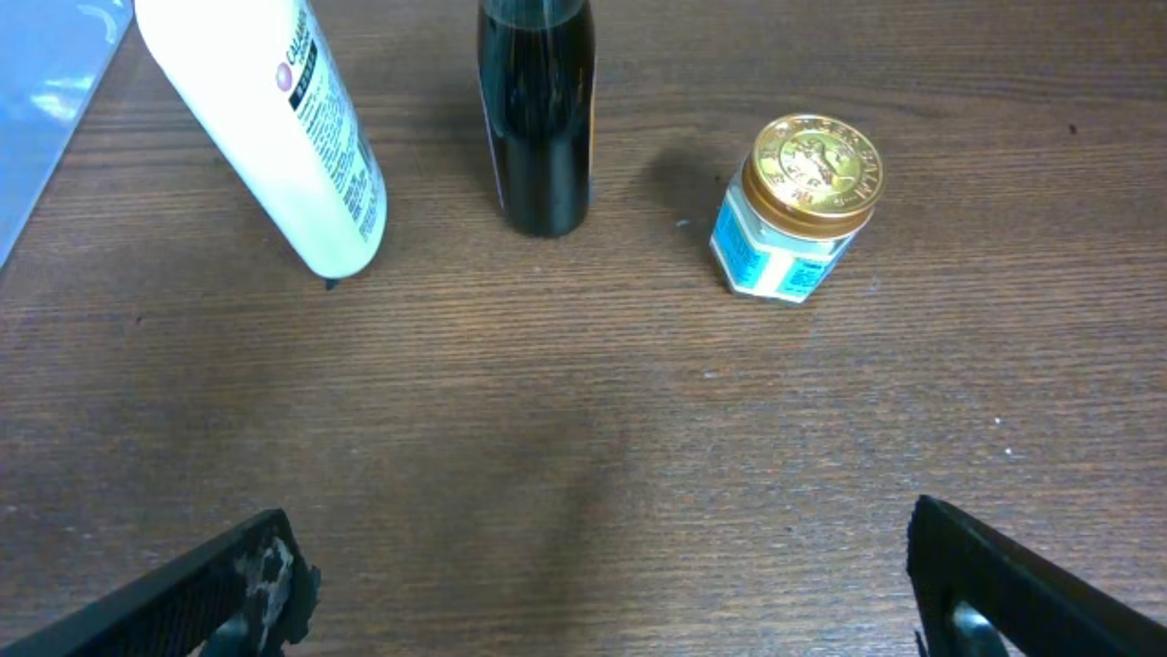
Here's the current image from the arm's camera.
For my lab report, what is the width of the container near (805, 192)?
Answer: That'd be about 3.8 centimeters.
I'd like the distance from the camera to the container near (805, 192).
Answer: Depth: 16.2 centimeters.
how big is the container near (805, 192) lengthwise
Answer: Probably 6.1 centimeters.
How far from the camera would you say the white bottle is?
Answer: The white bottle sits about 12.9 centimeters away.
